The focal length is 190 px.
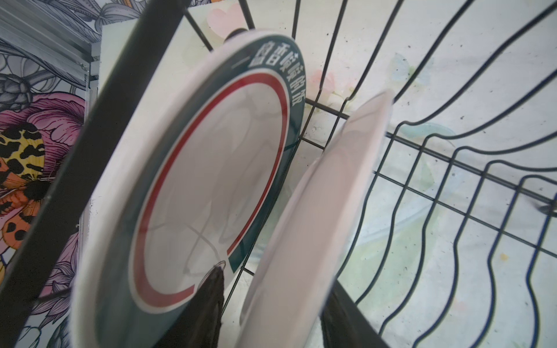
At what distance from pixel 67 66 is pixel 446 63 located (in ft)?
1.663

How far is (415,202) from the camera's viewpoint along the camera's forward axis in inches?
7.66

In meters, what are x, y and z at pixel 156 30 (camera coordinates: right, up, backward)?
(-0.048, 0.053, -0.081)

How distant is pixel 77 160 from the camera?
76 millimetres

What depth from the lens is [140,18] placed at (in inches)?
3.09

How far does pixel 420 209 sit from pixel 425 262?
0.153 ft

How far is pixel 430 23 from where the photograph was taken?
216 mm

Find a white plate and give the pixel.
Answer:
(304, 217)

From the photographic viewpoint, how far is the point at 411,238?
19.1cm

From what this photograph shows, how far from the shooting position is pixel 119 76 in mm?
78

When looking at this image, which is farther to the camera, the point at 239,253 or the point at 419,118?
the point at 419,118

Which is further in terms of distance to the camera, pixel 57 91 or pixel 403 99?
pixel 57 91

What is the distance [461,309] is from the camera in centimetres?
17.9

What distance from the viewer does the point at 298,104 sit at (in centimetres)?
14.9

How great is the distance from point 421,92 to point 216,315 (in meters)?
0.258

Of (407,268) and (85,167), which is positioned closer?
(85,167)

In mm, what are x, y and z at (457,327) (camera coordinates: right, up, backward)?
(169, -136, -177)

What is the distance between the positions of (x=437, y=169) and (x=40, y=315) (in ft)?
1.624

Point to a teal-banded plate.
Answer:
(193, 168)
